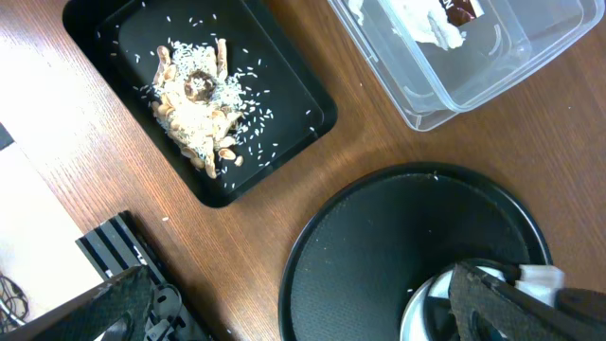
<question>How far in front of the end effector tip, along its axis, is the round tray at (423,216)?</question>
<answer>~26.5 centimetres</answer>
<question>Q: lateral offset of the black tray at (101,22) from the end effector's fingertips.</question>
<answer>left by 23.7 centimetres</answer>
<question>Should the gripper go up or down in the onboard camera view so it's aimed squarely at the black tray at (101,22)?</question>
<answer>up</answer>
<question>How far away does the black tray at (101,22) sit from the point where this was shot?</question>
<answer>~35.6 centimetres</answer>
<question>Find the left/right offset of the round tray at (423,216) relative to the tips of the gripper.</question>
<answer>right by 15.7 centimetres</answer>
